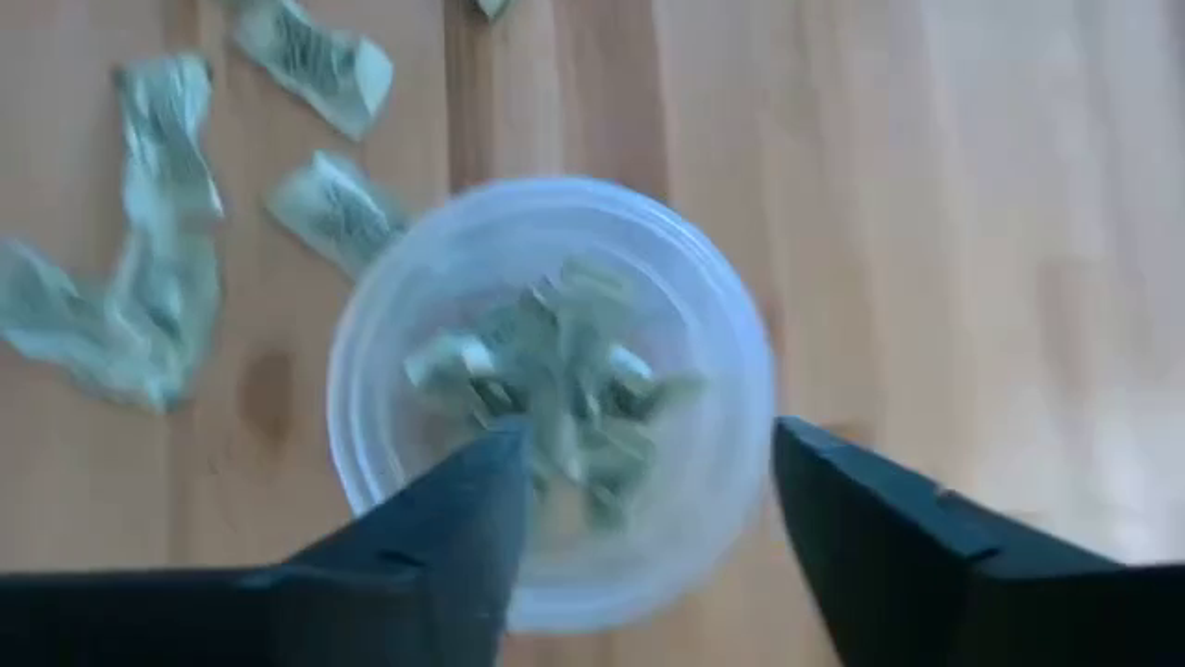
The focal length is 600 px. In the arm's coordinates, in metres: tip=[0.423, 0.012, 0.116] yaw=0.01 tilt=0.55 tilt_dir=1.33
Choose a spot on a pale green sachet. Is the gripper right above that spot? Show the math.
Pale green sachet: pixel (330, 206)
Spot straight below the gripper: (610, 441)
Offset right in the image ≈ -0.094 m
Offset up in the image ≈ 0.084 m
Image right, in the arm's axes = (cos(yaw), sin(yaw)) = (cos(0.01), sin(0.01)) = (1.000, 0.010)
Image up, in the arm's axes = (-sin(yaw), cos(yaw)) = (-0.010, 1.000)
Move = offset right * image right + offset up * image up = -0.094 * (1.000, 0.010) + 0.084 * (-0.010, 1.000) = (-0.095, 0.083) m
New position = tip + move = (0.423, 0.012) + (-0.095, 0.083) = (0.328, 0.095) m
Distance to move = sqrt((-0.095)^2 + 0.083^2) = 0.126 m
Lined up (within 0.02 m)? 0.126 >= 0.02, so no
